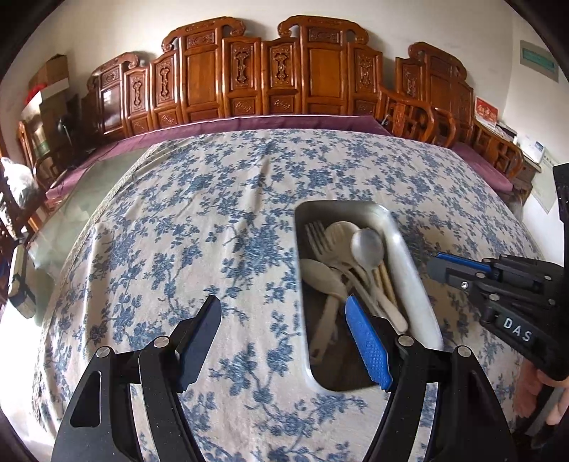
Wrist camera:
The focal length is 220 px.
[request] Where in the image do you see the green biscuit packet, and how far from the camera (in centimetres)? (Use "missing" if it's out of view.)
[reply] missing
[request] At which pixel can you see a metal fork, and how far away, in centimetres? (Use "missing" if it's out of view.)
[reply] (315,235), 26.4 cm
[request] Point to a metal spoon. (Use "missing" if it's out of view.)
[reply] (368,245)
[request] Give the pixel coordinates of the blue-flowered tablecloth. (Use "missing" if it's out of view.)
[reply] (213,231)
